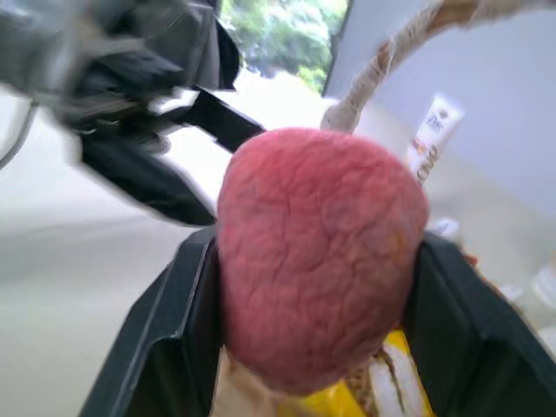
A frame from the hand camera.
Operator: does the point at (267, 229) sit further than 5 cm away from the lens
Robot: Yes
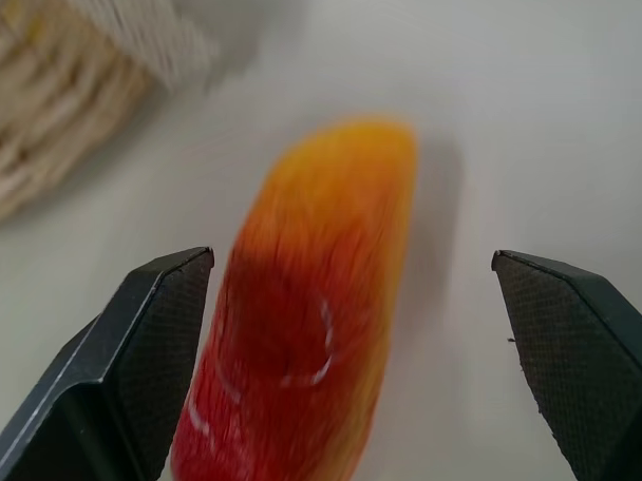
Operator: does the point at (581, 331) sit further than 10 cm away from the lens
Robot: No
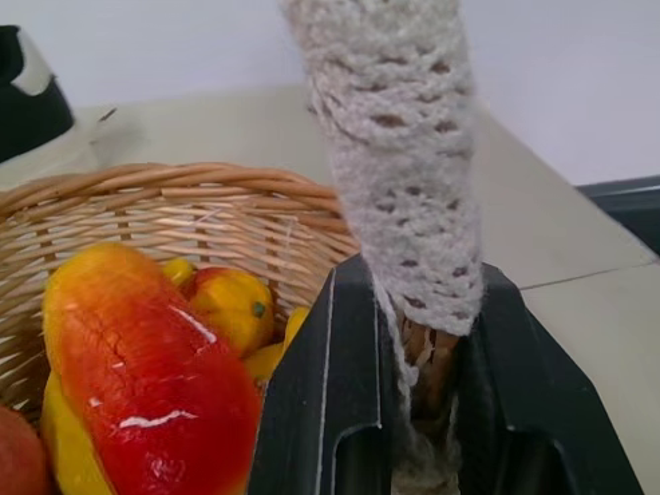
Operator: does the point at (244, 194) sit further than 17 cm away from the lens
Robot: Yes
